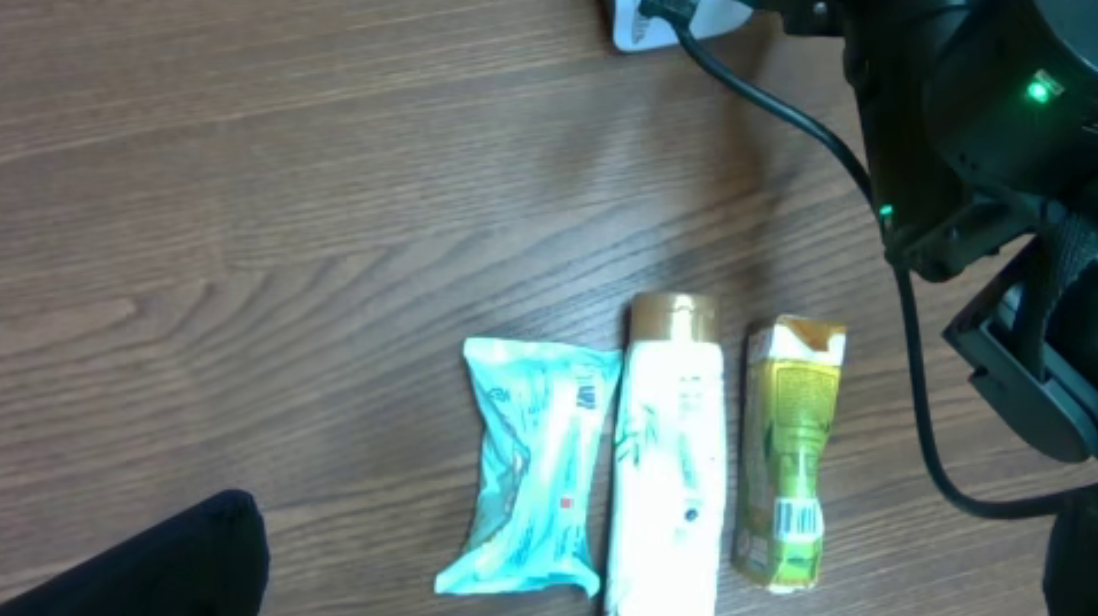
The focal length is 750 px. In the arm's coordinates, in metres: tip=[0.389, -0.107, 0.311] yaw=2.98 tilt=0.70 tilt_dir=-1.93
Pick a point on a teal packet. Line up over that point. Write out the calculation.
Teal packet: pixel (540, 382)
Spot straight below the gripper: (547, 464)
Error right in the image ≈ -0.005 m
Error up in the image ≈ 0.041 m
Image right, in the arm's axes = (cos(yaw), sin(yaw)) = (cos(2.98), sin(2.98)) = (-0.987, 0.161)
Image up, in the arm's axes = (-sin(yaw), cos(yaw)) = (-0.161, -0.987)
Move = error right · image right + error up · image up = -0.005 · (-0.987, 0.161) + 0.041 · (-0.161, -0.987) = (-0.002, -0.041) m
Goal = tip + move = (0.389, -0.107) + (-0.002, -0.041) = (0.387, -0.148) m
Distance to move = √((-0.002)² + (-0.041)²) = 0.041 m
Lined up already (within 0.02 m)? 0.041 ≥ 0.02, so no
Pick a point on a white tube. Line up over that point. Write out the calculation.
White tube: pixel (669, 476)
Spot straight below the gripper: (547, 464)
Error right in the image ≈ 0.061 m
Error up in the image ≈ -0.005 m
Image right, in the arm's axes = (cos(yaw), sin(yaw)) = (cos(2.98), sin(2.98)) = (-0.987, 0.161)
Image up, in the arm's axes = (-sin(yaw), cos(yaw)) = (-0.161, -0.987)
Move = error right · image right + error up · image up = 0.061 · (-0.987, 0.161) + (-0.005) · (-0.161, -0.987) = (-0.059, 0.015) m
Goal = tip + move = (0.389, -0.107) + (-0.059, 0.015) = (0.330, -0.092) m
Distance to move = √((-0.059)² + 0.015²) = 0.061 m
Lined up already (within 0.02 m)? 0.061 ≥ 0.02, so no
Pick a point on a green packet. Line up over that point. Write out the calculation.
Green packet: pixel (795, 348)
Spot straight below the gripper: (547, 464)
Error right in the image ≈ 0.122 m
Error up in the image ≈ 0.059 m
Image right, in the arm's axes = (cos(yaw), sin(yaw)) = (cos(2.98), sin(2.98)) = (-0.987, 0.161)
Image up, in the arm's axes = (-sin(yaw), cos(yaw)) = (-0.161, -0.987)
Move = error right · image right + error up · image up = 0.122 · (-0.987, 0.161) + 0.059 · (-0.161, -0.987) = (-0.130, -0.039) m
Goal = tip + move = (0.389, -0.107) + (-0.130, -0.039) = (0.259, -0.146) m
Distance to move = √((-0.130)² + (-0.039)²) = 0.136 m
Lined up already (within 0.02 m)? 0.136 ≥ 0.02, so no
